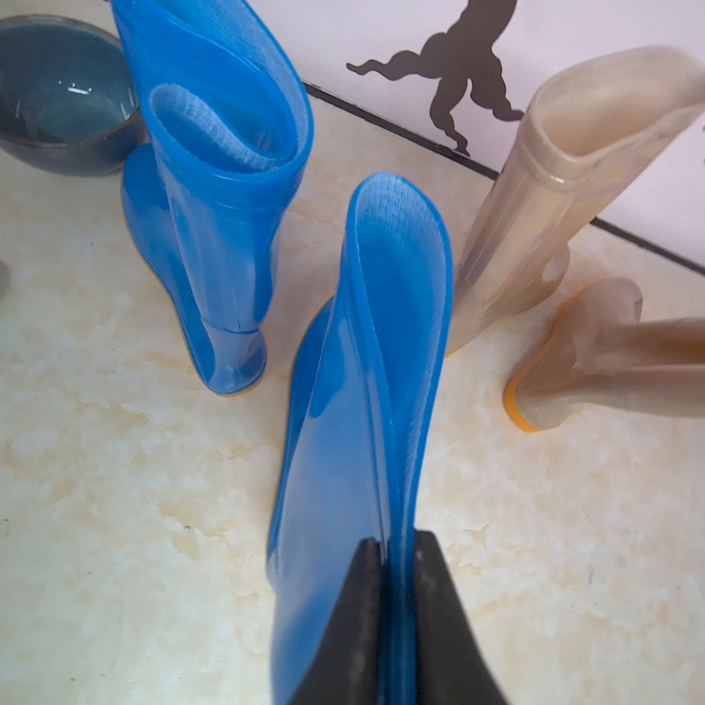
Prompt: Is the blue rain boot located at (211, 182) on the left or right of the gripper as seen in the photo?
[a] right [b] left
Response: [b]

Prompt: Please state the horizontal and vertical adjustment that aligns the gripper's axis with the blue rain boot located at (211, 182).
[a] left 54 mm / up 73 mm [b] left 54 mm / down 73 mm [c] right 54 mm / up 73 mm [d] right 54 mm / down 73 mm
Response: [a]

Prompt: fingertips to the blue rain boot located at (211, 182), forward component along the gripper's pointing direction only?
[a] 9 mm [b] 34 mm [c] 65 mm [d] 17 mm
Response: [c]

